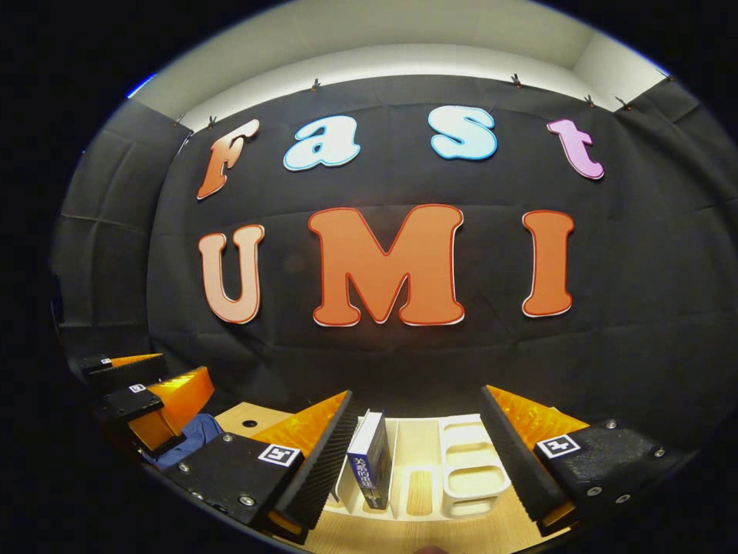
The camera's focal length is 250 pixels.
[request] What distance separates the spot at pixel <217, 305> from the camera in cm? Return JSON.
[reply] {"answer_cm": 71.0}
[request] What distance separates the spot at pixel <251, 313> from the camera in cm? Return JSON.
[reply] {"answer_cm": 67.7}
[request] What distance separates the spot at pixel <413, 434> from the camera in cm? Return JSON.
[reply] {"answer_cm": 41.6}
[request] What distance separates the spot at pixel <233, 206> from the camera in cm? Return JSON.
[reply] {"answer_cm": 70.7}
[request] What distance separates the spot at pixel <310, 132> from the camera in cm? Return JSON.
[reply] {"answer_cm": 71.6}
